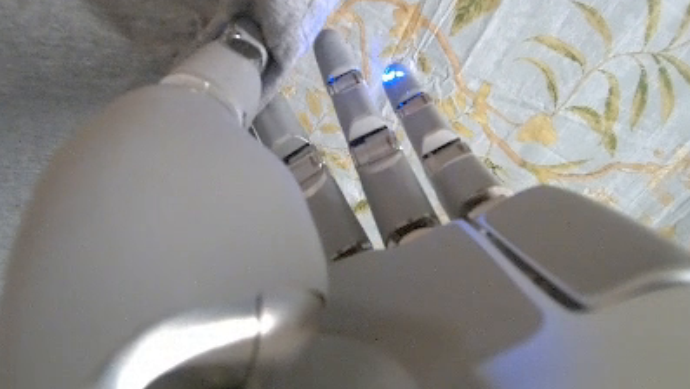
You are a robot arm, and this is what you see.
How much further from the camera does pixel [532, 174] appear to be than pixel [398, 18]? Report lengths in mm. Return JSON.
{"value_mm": 79}
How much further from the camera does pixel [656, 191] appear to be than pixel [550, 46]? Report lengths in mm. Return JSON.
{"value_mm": 72}
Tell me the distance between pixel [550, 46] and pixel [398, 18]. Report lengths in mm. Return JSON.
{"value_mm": 163}
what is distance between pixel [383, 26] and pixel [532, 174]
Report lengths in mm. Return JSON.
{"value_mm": 256}
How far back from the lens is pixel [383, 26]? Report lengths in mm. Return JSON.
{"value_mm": 437}
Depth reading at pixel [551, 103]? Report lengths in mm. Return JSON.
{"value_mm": 455}
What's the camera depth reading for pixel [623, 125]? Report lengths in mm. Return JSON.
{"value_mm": 455}
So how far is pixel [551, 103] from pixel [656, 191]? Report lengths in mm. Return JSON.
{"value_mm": 167}
